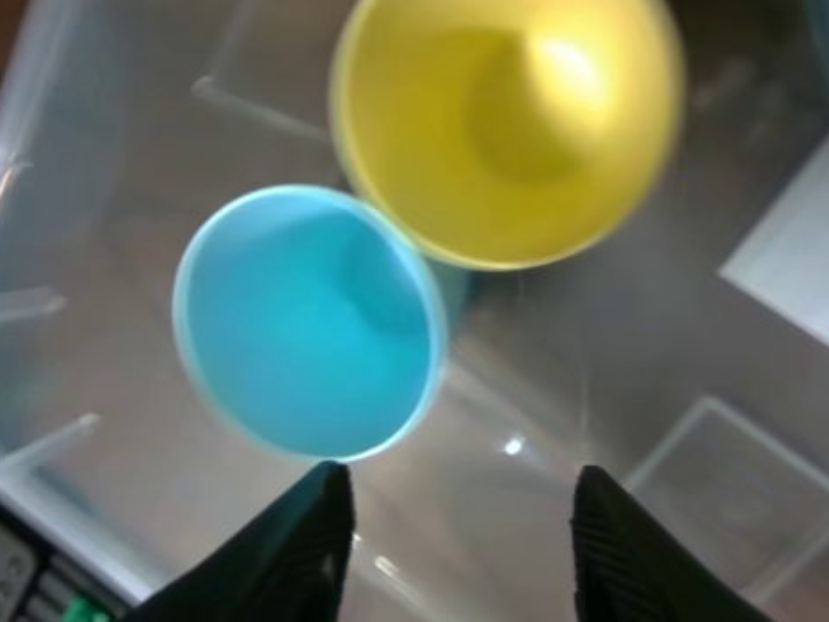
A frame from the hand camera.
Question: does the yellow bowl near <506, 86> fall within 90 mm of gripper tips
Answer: No

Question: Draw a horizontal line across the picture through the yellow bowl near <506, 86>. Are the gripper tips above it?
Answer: No

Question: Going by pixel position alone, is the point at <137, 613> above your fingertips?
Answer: No

